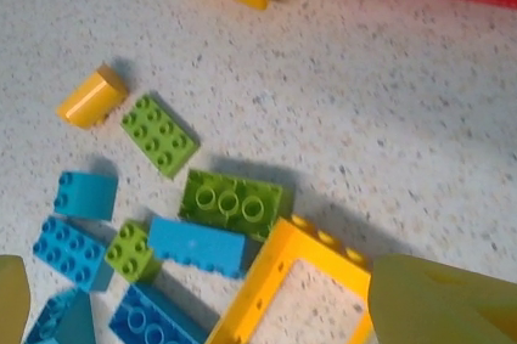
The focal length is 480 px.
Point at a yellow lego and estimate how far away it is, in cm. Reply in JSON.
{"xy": [104, 91], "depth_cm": 36.0}
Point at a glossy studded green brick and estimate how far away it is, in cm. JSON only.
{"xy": [168, 146], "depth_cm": 33.4}
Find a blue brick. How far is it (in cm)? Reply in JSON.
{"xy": [166, 339], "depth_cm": 27.4}
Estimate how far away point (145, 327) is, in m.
0.284
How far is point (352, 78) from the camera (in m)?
0.293
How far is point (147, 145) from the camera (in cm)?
34.0
